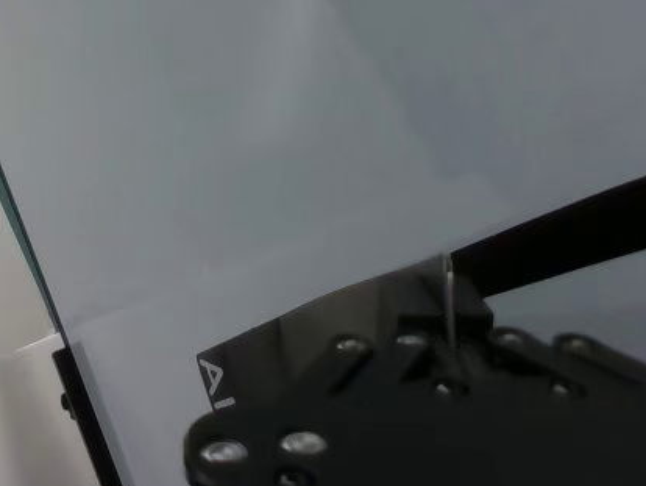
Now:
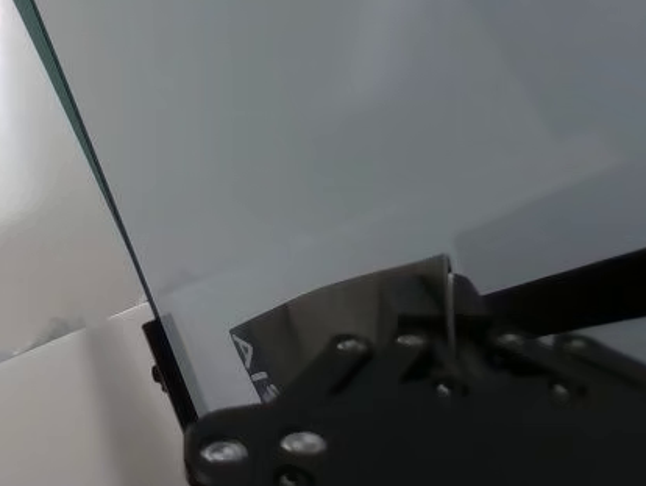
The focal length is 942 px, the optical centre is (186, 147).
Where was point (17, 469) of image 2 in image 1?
out of view
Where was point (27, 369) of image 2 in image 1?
out of view
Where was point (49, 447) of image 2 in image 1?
out of view
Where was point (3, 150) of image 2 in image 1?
out of view
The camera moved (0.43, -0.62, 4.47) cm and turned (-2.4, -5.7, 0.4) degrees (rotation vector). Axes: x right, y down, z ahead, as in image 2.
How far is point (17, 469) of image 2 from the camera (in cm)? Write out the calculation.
In image 1: out of view, so can't triangulate
Depth by eye ≈ 101.0 cm
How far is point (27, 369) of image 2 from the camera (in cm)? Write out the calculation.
In image 1: out of view, so can't triangulate
Depth by eye ≈ 106.1 cm
